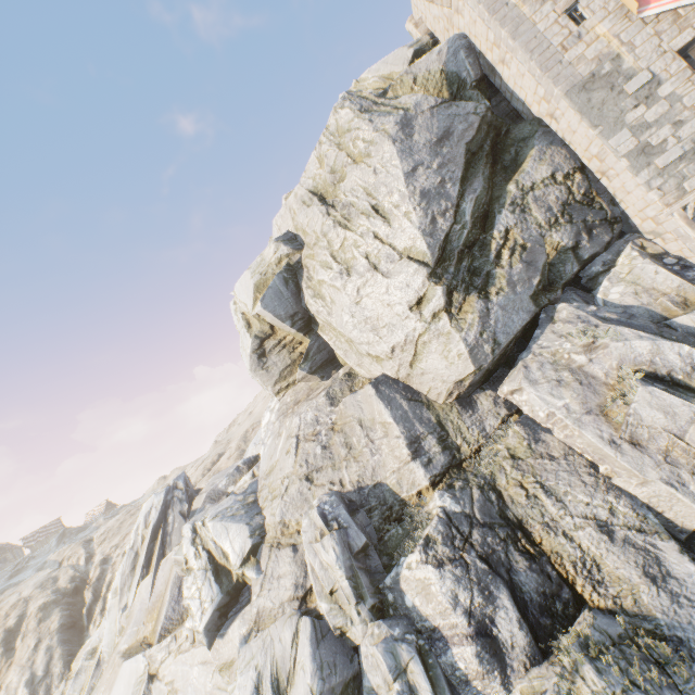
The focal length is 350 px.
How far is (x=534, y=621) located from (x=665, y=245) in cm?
1330

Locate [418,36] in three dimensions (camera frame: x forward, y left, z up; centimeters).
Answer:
(1773, -363, 1588)

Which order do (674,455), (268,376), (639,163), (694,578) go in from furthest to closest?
(268,376) → (639,163) → (674,455) → (694,578)

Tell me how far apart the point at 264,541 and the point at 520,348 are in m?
13.4

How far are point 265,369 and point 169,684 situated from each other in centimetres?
1438

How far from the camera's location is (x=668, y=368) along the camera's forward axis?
1015cm

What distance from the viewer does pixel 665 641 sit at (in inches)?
320

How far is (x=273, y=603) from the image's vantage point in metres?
12.8

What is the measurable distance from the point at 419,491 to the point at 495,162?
13817 millimetres

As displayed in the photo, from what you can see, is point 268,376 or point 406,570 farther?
point 268,376

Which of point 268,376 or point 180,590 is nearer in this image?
point 180,590

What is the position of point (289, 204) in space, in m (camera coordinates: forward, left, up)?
(20.31, 3.40, 8.35)

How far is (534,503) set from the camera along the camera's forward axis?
35.7 ft

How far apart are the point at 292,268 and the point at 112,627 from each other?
895 inches

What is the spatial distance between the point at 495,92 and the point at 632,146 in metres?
6.73

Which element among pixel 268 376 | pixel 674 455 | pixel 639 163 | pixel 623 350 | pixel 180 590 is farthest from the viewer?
pixel 268 376

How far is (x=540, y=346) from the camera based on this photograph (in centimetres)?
1254

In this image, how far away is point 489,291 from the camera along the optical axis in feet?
43.0

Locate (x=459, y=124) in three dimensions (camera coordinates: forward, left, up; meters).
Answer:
(14.29, -4.62, 9.18)

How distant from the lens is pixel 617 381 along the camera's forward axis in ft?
35.1

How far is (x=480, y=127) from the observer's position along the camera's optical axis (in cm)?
1433

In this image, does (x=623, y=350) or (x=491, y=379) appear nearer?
(x=623, y=350)

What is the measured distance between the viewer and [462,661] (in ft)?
29.5
